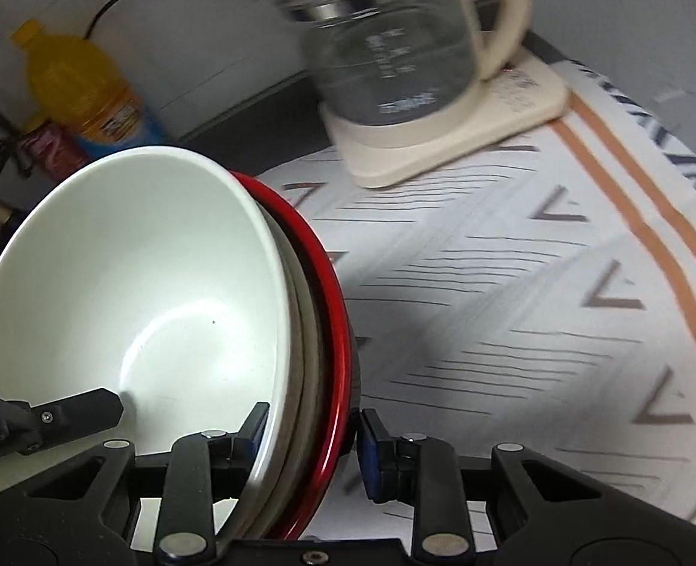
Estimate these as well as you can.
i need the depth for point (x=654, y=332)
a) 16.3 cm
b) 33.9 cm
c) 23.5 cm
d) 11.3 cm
c) 23.5 cm
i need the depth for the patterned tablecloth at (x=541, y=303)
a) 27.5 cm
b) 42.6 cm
a) 27.5 cm
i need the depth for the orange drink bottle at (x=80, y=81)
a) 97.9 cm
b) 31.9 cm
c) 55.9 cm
b) 31.9 cm
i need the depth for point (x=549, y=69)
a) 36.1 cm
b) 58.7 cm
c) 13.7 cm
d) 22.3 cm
a) 36.1 cm
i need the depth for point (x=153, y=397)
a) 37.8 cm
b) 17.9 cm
b) 17.9 cm
